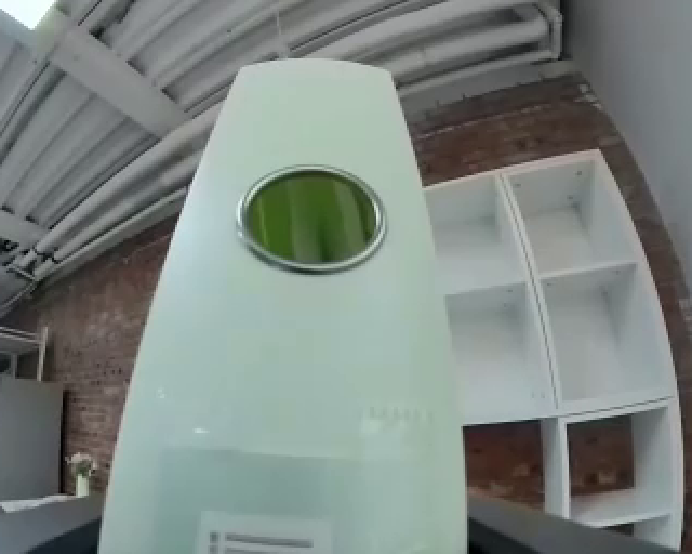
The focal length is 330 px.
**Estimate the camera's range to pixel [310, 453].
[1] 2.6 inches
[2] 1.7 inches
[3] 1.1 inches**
[1]

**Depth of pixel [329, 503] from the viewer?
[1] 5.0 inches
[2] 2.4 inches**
[2]

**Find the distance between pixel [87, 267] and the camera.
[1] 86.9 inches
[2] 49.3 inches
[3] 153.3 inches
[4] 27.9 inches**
[1]

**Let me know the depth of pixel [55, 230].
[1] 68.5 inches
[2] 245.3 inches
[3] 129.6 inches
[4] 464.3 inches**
[1]

